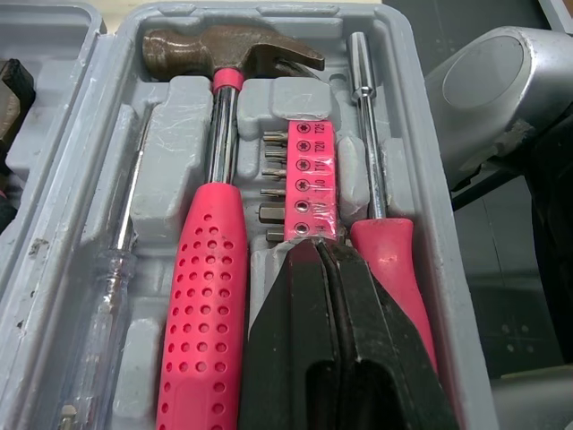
Please tell me the depth of the pink bit strip seen at (309, 178) as seen from the camera. (Unit: inches) Maybe 4.4 inches.
How far is the pink-gripped hammer seen at (216, 269) from where the picture was taken in inches? About 3.8 inches.
Please tell me the depth of the spot at pixel (260, 209) as seen from the camera. (Unit: inches) 4.4 inches from the camera.
how far away is the spot at pixel (346, 219) from the spot at pixel (66, 285)
(Unit: inches) Around 3.3 inches, point to point.
